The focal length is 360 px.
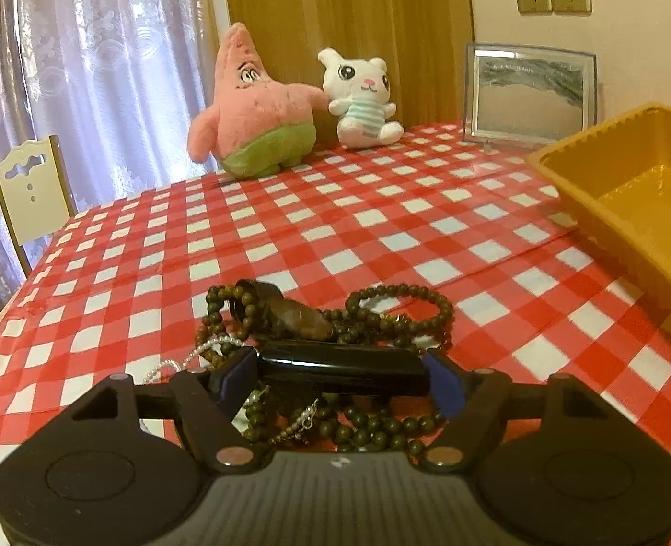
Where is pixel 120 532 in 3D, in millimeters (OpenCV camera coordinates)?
(-33, 39, 36)

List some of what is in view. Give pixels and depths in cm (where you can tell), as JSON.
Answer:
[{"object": "dark watch", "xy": [292, 312], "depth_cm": 19.8}, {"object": "white bunny plush", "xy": [363, 99], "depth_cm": 52.4}, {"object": "white chair", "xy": [31, 187]}, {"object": "tray", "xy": [637, 193], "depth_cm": 27.2}, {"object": "pink star plush", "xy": [253, 106], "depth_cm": 44.9}, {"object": "pearl chain", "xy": [190, 355]}]

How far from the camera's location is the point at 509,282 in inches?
9.37

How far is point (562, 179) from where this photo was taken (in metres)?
0.242

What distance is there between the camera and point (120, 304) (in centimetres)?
27.1

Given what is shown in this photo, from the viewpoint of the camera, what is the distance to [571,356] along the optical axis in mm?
170

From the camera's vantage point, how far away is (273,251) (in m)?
0.319

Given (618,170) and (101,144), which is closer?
(618,170)

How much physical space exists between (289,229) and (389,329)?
0.616 ft

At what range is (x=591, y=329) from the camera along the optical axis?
0.600ft

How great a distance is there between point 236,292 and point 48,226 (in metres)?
1.426

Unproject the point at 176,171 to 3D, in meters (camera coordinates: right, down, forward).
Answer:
(-0.656, -0.417, 1.333)

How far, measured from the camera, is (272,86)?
0.470 meters

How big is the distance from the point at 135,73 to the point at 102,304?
1272 millimetres

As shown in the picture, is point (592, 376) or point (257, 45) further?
point (257, 45)

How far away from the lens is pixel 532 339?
18.8cm

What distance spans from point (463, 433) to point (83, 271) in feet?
1.346

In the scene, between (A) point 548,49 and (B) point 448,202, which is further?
(A) point 548,49
